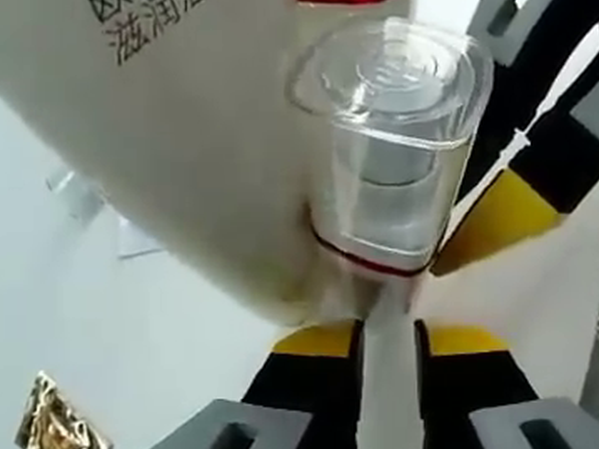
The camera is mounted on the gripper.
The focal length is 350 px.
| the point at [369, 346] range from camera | 143mm. |
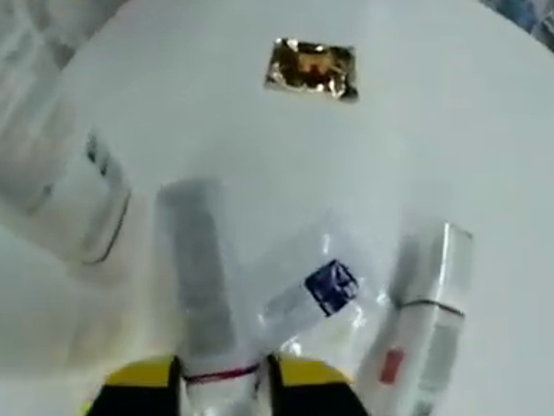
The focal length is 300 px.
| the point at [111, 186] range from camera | 93mm. |
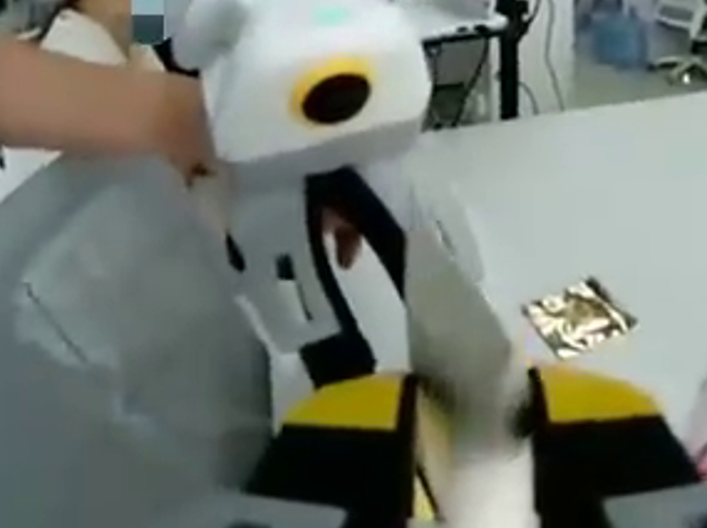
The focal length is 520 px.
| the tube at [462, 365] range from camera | 104mm. |
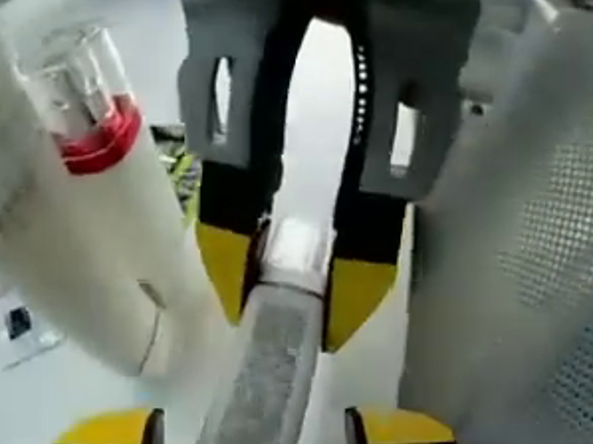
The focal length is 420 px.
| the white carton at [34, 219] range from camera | 112mm. |
